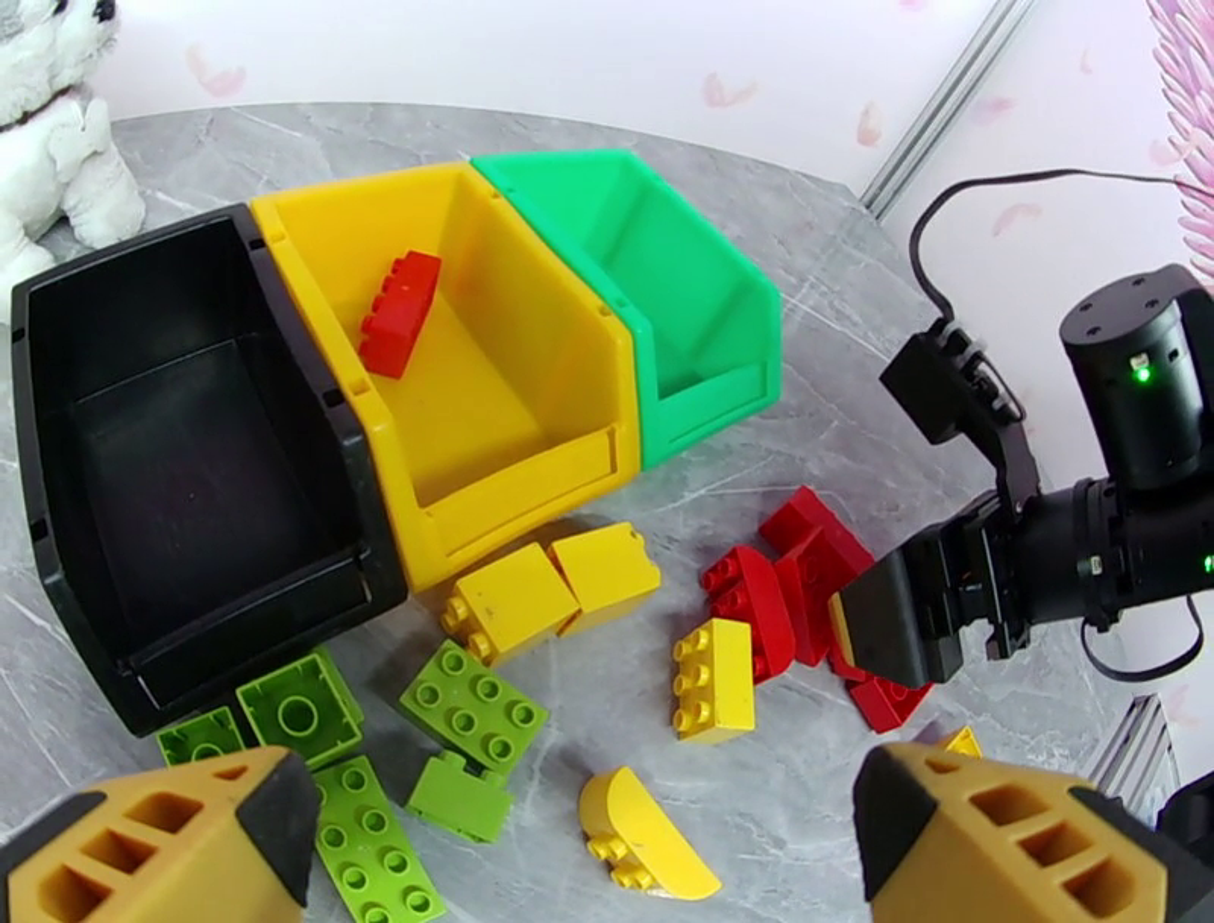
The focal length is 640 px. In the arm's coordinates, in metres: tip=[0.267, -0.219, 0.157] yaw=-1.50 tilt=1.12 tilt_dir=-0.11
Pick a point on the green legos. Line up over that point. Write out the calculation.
Green legos: pixel (475, 706)
Where the gripper would land: (463, 821)
Gap right in the picture ≈ 0.004 m
Gap up in the picture ≈ 0.045 m
Picture right, in the arm's axes = (cos(yaw), sin(yaw)) = (cos(-1.50), sin(-1.50)) = (0.071, -0.997)
Picture up, in the arm's axes = (-sin(yaw), cos(yaw)) = (0.997, 0.071)
Move = gap right * picture right + gap up * picture up = 0.004 * (0.071, -0.997) + 0.045 * (0.997, 0.071) = (0.045, -0.001) m
New position = tip + move = (0.267, -0.219) + (0.045, -0.001) = (0.312, -0.220) m
Length of the move = sqrt(0.045^2 + (-0.001)^2) = 0.045 m
Lined up before moving (within 0.02 m)? 0.045 >= 0.02, so no
